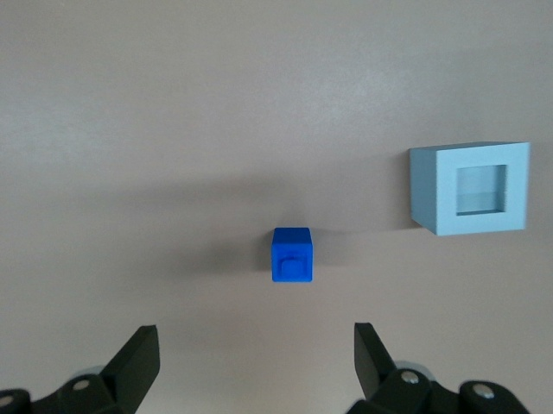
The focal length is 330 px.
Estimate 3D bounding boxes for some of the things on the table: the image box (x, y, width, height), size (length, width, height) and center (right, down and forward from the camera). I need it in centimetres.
blue cube: [410, 142, 120, 93], [9.8, 9.2, 7.8], [20.7, -2.6, 37.2] cm
blue cube: [271, 228, 43, 55], [4.6, 4.4, 7.9], [1.8, 5.3, 39.5] cm

